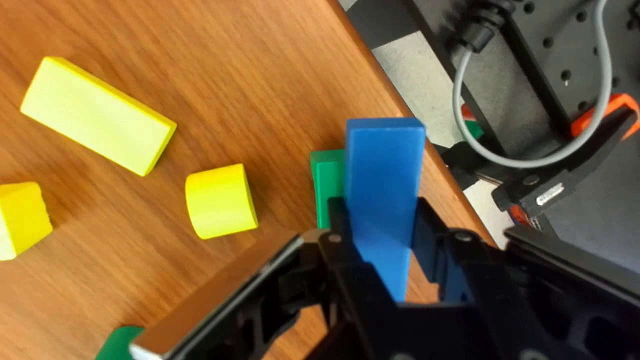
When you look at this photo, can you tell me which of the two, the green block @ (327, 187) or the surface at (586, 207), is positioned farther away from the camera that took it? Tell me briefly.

The surface at (586, 207).

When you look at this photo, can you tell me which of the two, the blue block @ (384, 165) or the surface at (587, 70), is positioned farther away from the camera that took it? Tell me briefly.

The surface at (587, 70).

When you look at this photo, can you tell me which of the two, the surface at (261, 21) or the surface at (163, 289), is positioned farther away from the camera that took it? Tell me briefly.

The surface at (163, 289).

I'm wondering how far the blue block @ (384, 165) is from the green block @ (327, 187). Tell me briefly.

Straight line: 3.3 cm.

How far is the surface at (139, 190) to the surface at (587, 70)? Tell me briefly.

roughly 29.7 cm

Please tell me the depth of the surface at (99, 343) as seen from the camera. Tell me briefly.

Looks like 22.8 cm.

